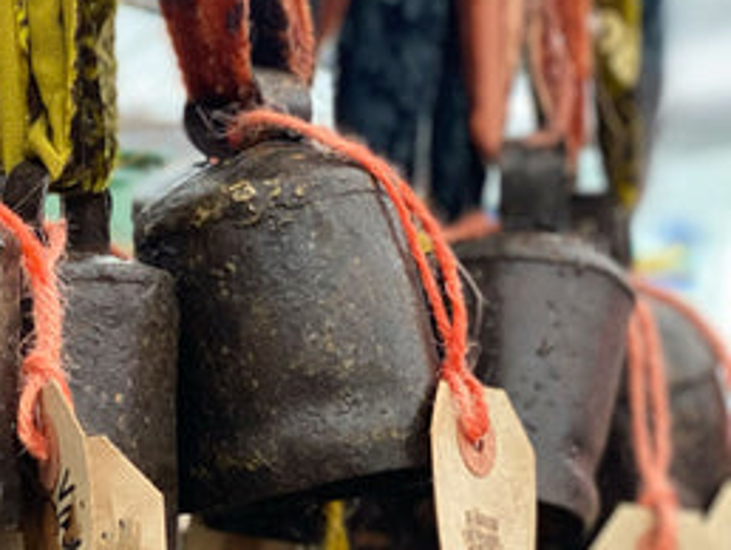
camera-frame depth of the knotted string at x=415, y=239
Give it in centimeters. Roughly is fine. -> The estimated depth of the knotted string at x=415, y=239 from the camera is 78 cm.
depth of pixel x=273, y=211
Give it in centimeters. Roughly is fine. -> The estimated depth of pixel x=273, y=211 from the camera is 77 cm.
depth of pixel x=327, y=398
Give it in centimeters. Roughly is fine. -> The estimated depth of pixel x=327, y=398 from the camera is 75 cm.
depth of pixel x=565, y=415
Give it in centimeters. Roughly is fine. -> The estimated depth of pixel x=565, y=415 from the camera is 86 cm.
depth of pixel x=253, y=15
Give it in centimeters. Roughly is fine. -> The estimated depth of pixel x=253, y=15 from the camera is 82 cm.
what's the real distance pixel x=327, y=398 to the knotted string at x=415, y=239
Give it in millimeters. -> Going straight from pixel x=327, y=398 to the knotted string at x=415, y=239 covers 50 mm.
